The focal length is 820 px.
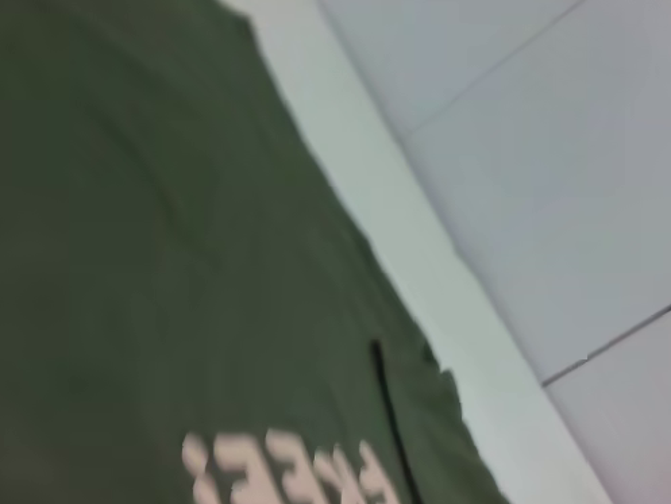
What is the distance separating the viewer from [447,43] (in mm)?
1136

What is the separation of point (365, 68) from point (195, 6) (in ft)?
1.695

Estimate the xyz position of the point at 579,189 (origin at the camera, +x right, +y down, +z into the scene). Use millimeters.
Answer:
(293, -75, 997)

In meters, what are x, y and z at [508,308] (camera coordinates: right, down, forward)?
(0.210, 0.069, 1.007)

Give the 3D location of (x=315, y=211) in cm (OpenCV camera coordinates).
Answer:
(-1.6, -3.2, 63.8)

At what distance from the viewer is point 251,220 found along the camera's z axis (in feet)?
1.700

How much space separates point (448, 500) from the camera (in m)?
0.513

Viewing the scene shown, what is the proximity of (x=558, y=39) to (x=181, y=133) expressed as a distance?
2.267 ft

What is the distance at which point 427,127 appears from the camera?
112.4 centimetres

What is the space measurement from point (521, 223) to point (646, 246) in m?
0.148

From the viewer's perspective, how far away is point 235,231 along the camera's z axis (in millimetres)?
486

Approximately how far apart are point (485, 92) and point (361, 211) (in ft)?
1.335

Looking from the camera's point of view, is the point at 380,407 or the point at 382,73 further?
the point at 382,73

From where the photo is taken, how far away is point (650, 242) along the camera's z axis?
3.094 ft

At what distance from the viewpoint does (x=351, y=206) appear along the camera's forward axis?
74.8 centimetres

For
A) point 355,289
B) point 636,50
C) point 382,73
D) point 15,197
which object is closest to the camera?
point 15,197

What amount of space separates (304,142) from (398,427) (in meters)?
0.314

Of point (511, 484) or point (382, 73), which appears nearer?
point (511, 484)

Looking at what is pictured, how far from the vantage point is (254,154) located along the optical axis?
59.9 centimetres

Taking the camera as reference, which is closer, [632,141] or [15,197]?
[15,197]

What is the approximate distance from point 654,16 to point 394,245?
0.469 meters

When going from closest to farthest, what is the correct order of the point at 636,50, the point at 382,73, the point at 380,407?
the point at 380,407 → the point at 636,50 → the point at 382,73

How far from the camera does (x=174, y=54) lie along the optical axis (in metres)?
0.590
